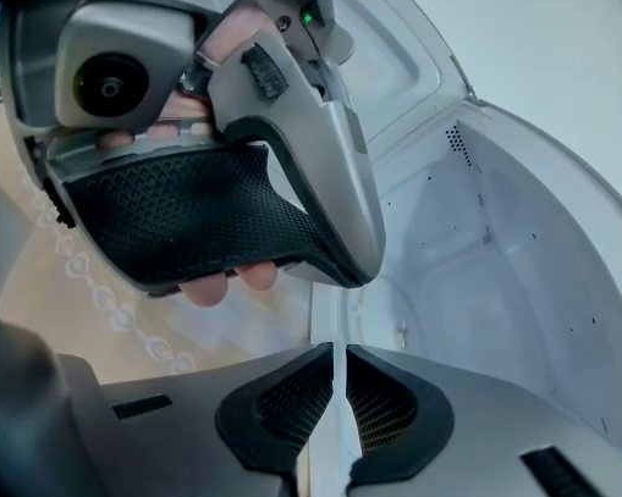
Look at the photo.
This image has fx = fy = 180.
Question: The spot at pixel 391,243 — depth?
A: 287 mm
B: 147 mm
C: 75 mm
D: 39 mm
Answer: A

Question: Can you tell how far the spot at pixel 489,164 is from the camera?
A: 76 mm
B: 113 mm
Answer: B

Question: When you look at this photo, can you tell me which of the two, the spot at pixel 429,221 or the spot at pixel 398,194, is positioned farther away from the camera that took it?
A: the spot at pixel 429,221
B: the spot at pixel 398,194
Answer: A

